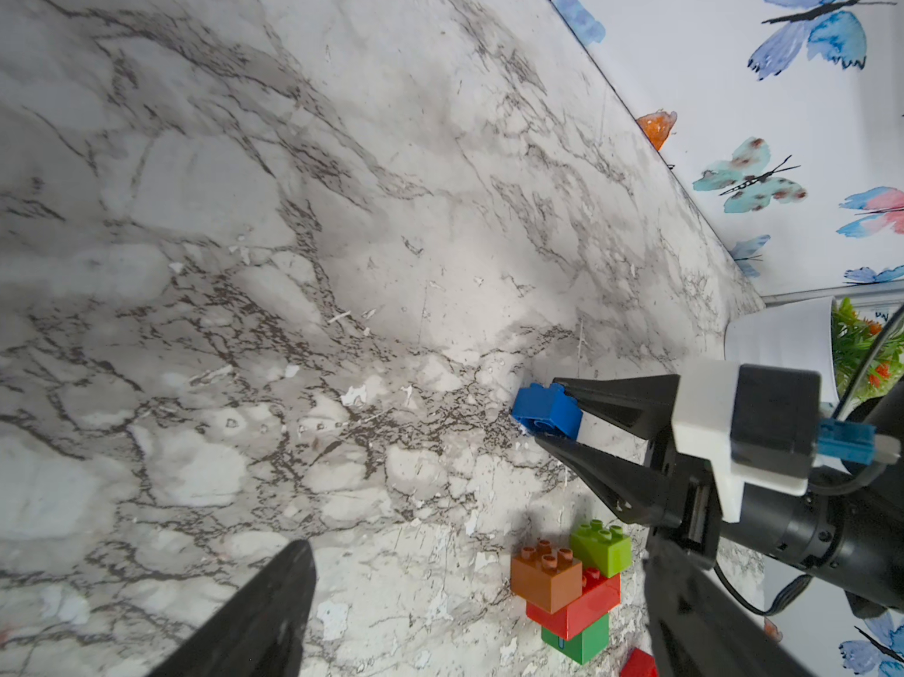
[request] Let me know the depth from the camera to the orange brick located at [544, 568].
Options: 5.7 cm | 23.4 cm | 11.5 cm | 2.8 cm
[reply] 23.4 cm
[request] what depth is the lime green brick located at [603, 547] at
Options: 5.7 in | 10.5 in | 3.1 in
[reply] 10.5 in
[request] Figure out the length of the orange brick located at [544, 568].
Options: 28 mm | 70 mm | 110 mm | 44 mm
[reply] 44 mm
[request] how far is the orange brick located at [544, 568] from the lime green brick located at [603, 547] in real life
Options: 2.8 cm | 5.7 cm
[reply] 5.7 cm
